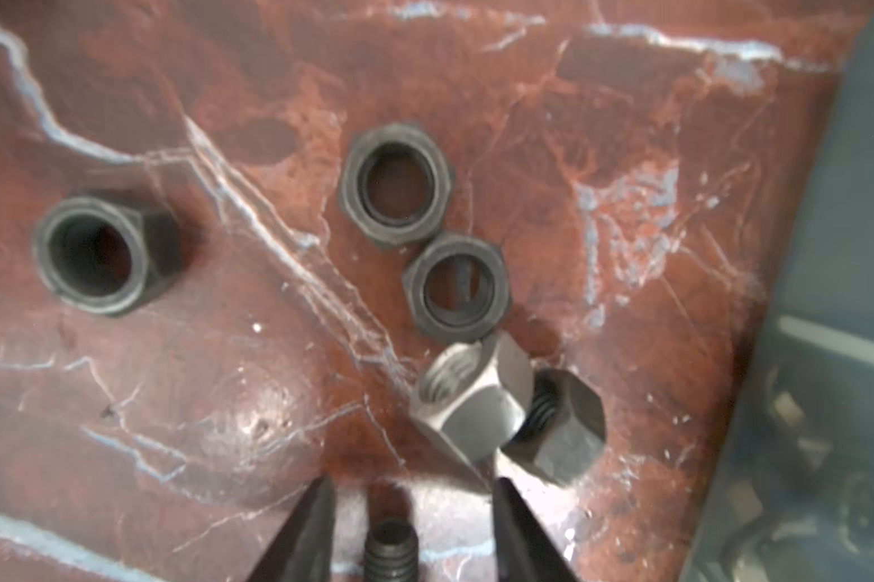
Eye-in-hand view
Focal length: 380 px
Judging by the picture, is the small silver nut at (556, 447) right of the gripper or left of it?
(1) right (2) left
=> (1)
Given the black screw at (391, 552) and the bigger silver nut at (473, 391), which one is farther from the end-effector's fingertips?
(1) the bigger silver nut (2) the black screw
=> (1)
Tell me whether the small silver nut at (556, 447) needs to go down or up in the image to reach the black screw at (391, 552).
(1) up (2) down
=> (2)
